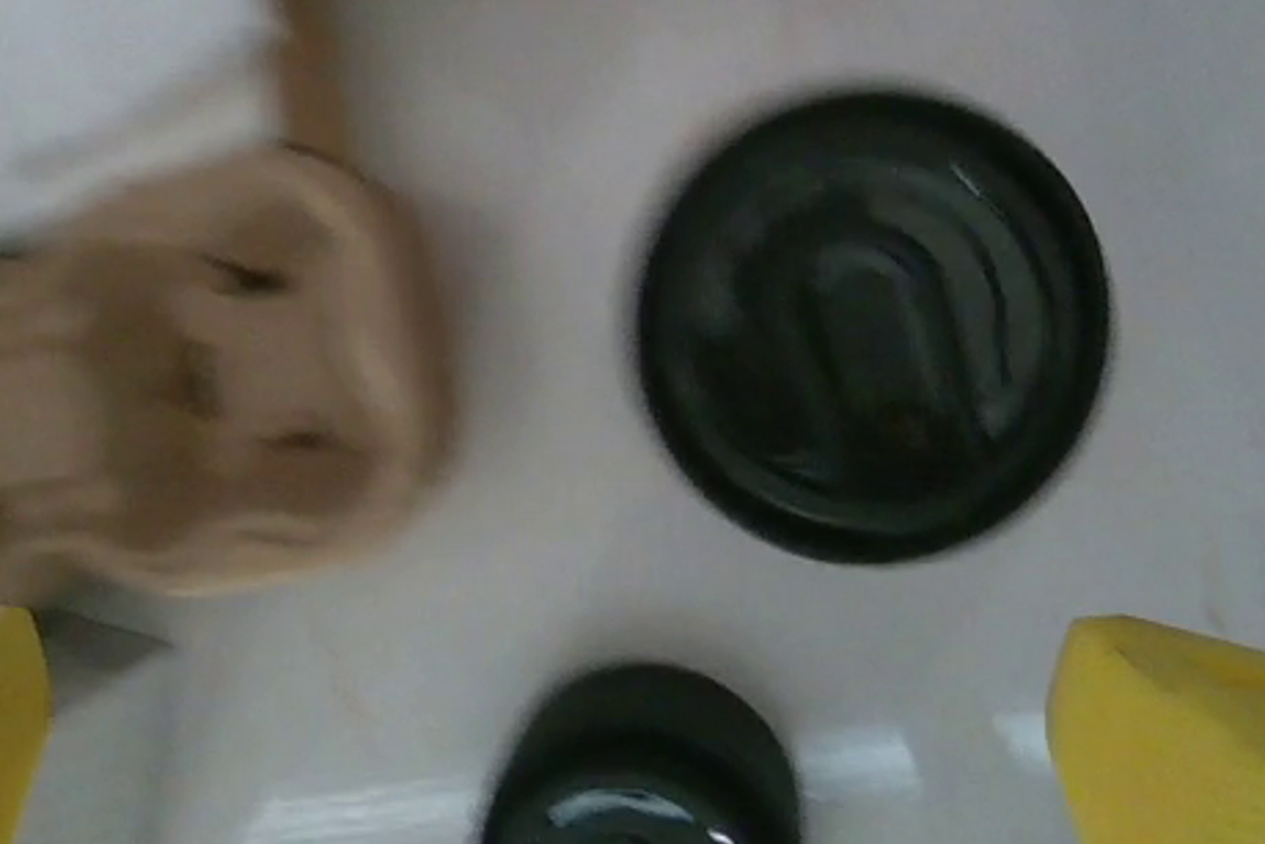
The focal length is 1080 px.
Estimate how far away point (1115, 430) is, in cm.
29.1
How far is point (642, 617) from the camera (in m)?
0.318
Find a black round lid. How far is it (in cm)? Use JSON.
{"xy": [873, 306], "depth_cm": 18.9}
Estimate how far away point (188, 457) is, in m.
0.284
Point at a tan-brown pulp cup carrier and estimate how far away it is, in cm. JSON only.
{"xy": [182, 400], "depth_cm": 29.6}
